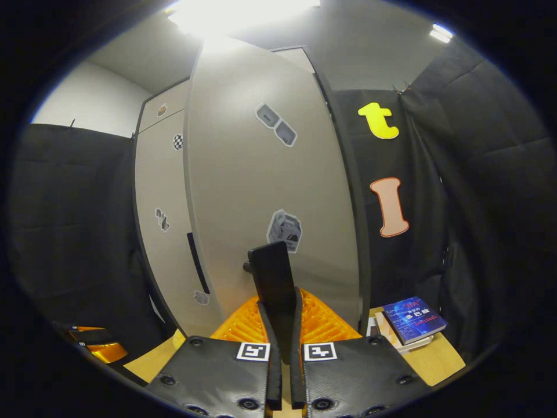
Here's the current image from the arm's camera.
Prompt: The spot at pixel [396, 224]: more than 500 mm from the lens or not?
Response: yep

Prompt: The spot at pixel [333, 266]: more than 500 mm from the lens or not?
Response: nope

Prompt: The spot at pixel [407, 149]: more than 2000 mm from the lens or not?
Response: nope

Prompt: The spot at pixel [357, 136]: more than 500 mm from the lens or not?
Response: yep

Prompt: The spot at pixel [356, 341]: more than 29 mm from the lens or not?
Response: yep

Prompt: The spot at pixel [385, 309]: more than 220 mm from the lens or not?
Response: yep

